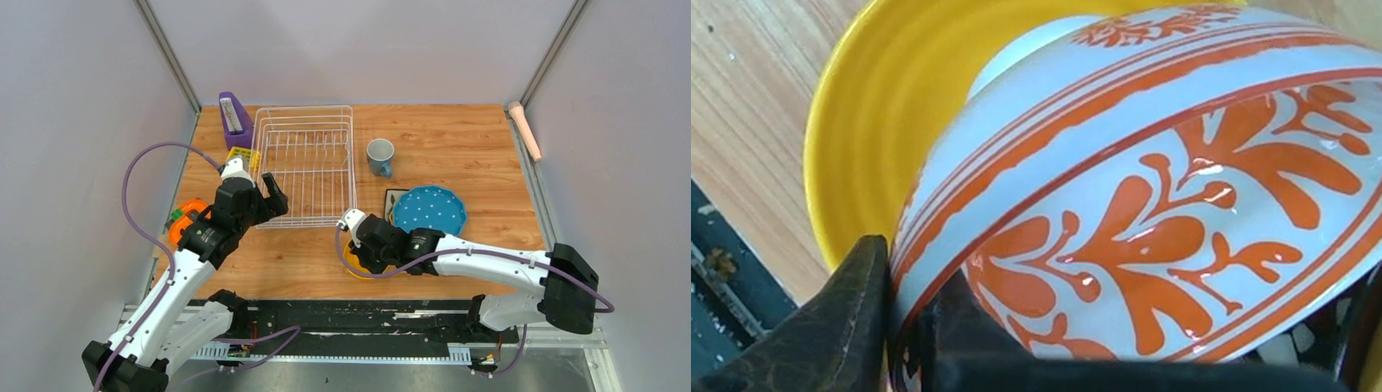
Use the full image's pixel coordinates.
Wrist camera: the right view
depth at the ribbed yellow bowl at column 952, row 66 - 19 cm
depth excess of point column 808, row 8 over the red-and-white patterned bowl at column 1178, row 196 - 4 cm
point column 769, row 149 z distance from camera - 22 cm
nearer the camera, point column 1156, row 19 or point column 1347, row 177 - point column 1156, row 19
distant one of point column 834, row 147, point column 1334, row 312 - point column 1334, row 312
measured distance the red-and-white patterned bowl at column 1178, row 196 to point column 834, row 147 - 9 cm
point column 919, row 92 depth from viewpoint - 19 cm
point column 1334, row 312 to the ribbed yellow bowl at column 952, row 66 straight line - 14 cm
